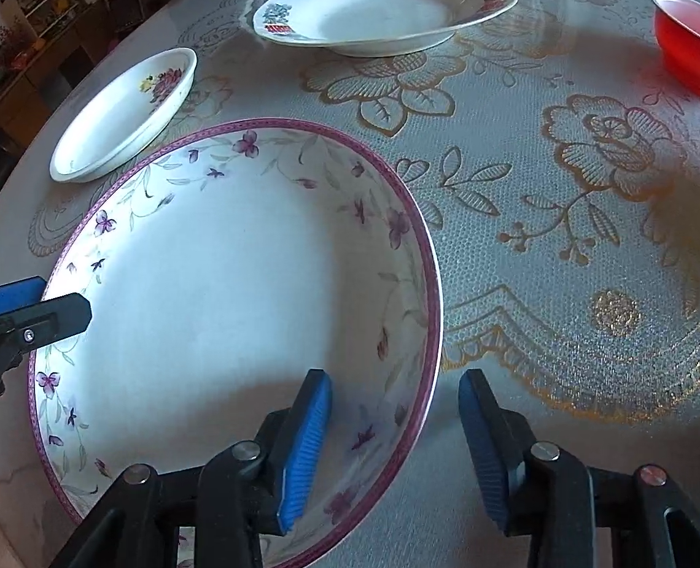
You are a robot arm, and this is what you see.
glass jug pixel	no glass jug in this image
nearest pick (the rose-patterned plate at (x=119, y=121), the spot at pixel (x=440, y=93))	the spot at pixel (x=440, y=93)
